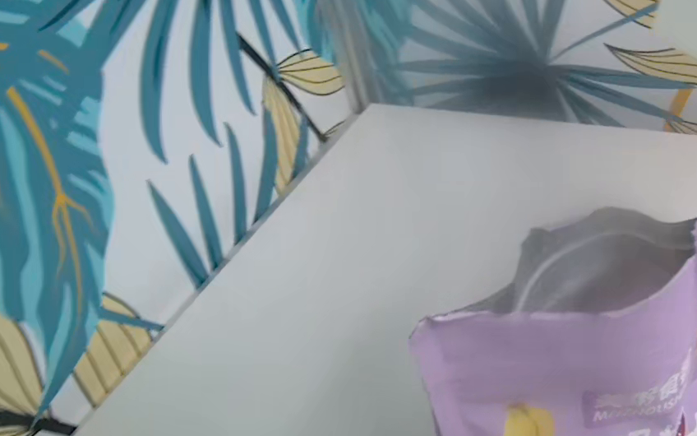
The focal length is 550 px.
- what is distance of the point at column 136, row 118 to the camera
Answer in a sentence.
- Looking through the camera, the point at column 136, row 118 is about 60.0 centimetres away.
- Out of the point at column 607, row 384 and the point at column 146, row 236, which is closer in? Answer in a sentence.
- Checking the point at column 607, row 384 against the point at column 146, row 236, the one with less depth is the point at column 607, row 384.
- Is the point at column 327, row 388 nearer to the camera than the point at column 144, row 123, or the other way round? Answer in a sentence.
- Of the point at column 327, row 388 and the point at column 144, row 123, the one nearer the lens is the point at column 327, row 388.
